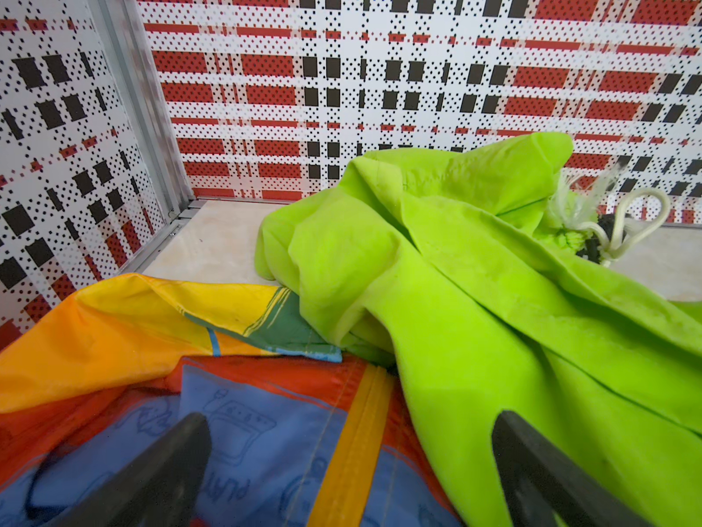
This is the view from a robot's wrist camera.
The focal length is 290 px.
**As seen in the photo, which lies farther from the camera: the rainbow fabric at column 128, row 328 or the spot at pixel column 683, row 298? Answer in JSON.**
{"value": "spot at pixel column 683, row 298"}

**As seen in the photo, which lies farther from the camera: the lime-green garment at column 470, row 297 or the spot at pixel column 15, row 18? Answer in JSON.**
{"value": "spot at pixel column 15, row 18"}

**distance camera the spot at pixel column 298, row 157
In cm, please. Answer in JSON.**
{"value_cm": 46.6}

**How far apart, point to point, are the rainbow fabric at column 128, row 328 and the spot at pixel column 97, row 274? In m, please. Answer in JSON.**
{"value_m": 0.266}

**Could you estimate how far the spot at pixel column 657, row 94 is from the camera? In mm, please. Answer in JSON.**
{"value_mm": 403}

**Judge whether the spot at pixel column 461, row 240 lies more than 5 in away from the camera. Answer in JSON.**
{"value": true}

